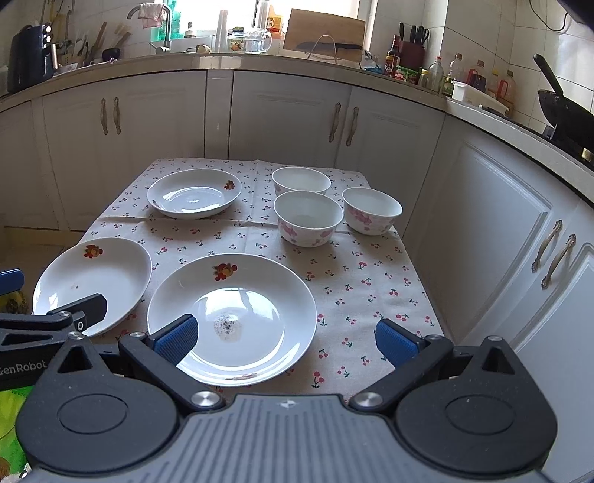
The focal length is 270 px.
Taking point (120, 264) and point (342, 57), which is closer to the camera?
point (120, 264)

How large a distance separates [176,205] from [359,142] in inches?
26.23

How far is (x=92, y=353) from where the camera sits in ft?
0.21

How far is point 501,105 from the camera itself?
712mm

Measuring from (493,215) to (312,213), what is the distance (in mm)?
547

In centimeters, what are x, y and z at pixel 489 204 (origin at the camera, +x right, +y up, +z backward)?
(57.0, 14.4, -62.1)

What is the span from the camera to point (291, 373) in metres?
0.26

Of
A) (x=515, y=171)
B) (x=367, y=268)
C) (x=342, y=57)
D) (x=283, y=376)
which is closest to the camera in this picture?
(x=283, y=376)

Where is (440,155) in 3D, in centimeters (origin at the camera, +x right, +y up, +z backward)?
(55.8, 36.3, -85.6)

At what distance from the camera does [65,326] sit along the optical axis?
103mm

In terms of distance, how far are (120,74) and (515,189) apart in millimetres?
1212

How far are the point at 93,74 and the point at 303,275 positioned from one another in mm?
961

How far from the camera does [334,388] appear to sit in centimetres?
25.1

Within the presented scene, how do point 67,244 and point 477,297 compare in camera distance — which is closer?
point 477,297

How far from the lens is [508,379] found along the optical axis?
2.02 inches

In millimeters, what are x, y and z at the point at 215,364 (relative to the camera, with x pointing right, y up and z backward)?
(-71, -108, -252)

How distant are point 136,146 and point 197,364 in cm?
90.7

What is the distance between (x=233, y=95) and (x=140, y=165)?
43.6 cm

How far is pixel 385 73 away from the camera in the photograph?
1.02 metres

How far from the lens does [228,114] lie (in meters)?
0.81

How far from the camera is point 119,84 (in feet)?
2.24

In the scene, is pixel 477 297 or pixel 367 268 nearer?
pixel 367 268

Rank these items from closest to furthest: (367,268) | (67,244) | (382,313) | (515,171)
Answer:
(382,313) → (367,268) → (515,171) → (67,244)
